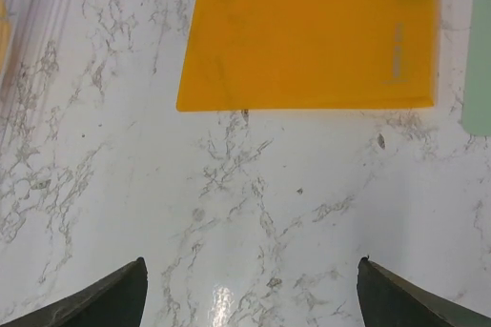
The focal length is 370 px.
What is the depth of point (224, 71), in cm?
37.3
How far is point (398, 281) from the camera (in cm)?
11.8
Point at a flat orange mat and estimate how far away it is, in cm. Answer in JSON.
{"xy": [310, 46], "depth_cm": 35.1}
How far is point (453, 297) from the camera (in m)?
0.278
